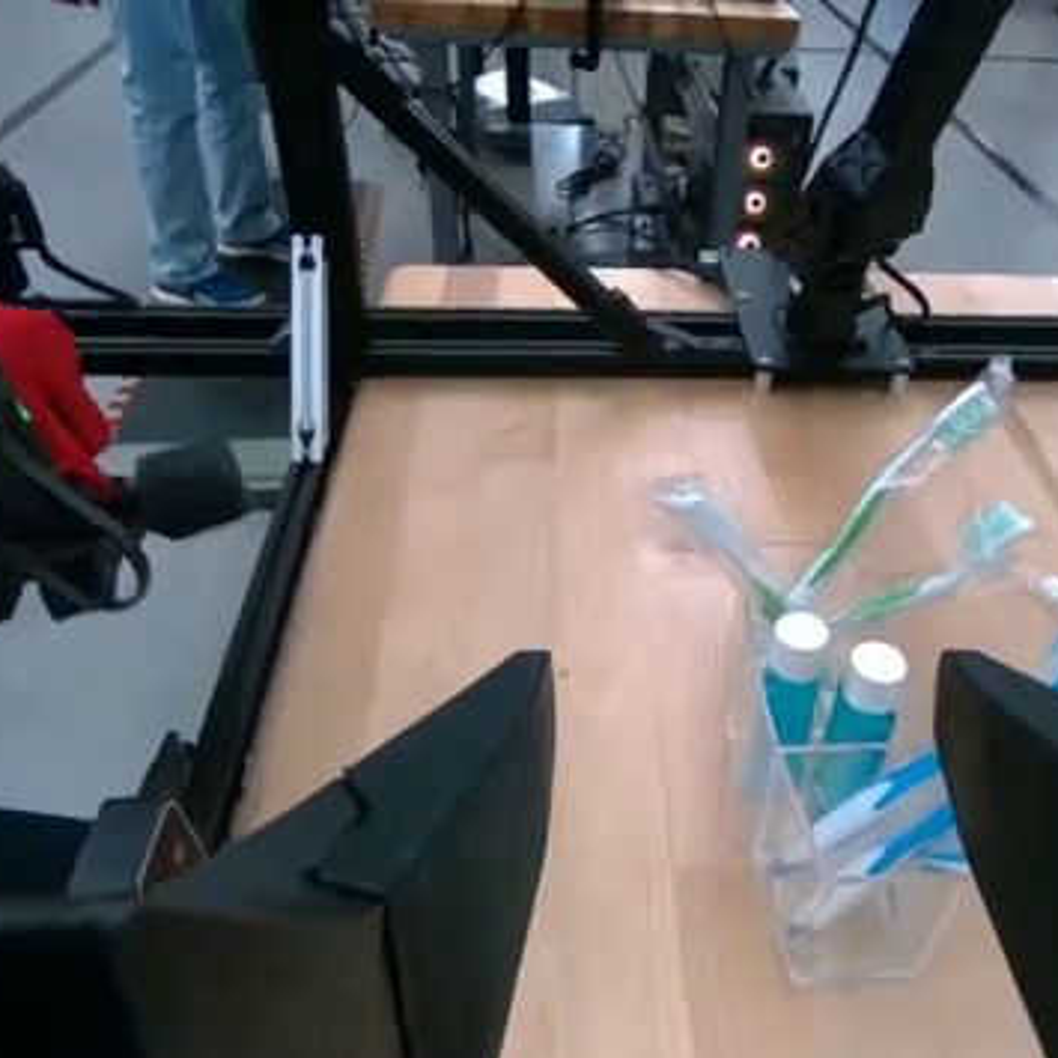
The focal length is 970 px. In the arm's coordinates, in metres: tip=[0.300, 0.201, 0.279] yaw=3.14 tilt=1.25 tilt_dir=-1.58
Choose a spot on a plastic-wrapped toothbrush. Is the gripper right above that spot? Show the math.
Plastic-wrapped toothbrush: at (973, 415)
Spot straight below the gripper: below the image
Error right in the image ≈ 0.126 m
Error up in the image ≈ 0.280 m
Image right, in the arm's axes = (cos(yaw), sin(yaw)) = (cos(3.14), sin(3.14)) = (-1.000, 0.002)
Image up, in the arm's axes = (-sin(yaw), cos(yaw)) = (-0.002, -1.000)
Move = error right × image right + error up × image up = 0.126 × (-1.000, 0.002) + 0.280 × (-0.002, -1.000) = (-0.127, -0.280) m
New position = tip + move = (0.300, 0.201) + (-0.127, -0.280) = (0.173, -0.079) m
Distance to move = √((-0.127)² + (-0.280)²) = 0.307 m
Lined up (within 0.02 m)? 0.307 ≥ 0.02, so no
